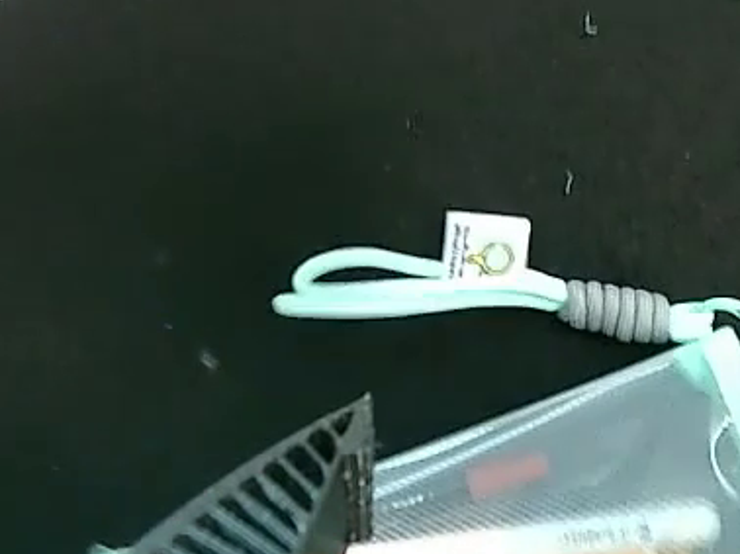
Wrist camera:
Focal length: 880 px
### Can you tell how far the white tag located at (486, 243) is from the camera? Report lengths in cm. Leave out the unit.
31.4

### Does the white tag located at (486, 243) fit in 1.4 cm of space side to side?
no

